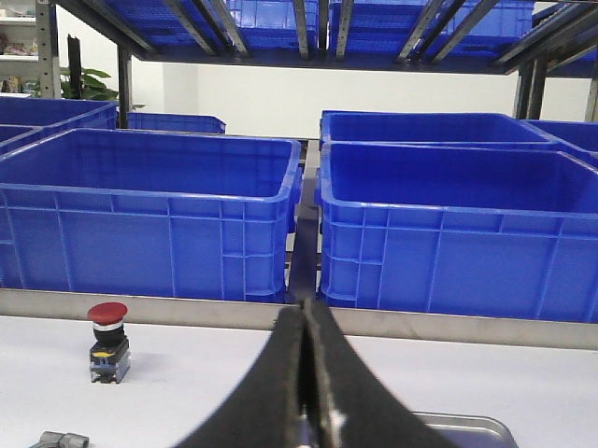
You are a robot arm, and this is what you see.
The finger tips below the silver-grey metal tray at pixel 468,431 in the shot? no
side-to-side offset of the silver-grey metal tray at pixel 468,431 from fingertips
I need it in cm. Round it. 15 right
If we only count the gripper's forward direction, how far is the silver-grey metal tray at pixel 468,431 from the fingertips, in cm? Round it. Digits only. 23
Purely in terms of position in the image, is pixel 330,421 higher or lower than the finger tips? lower
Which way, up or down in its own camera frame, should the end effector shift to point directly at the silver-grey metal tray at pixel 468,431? down
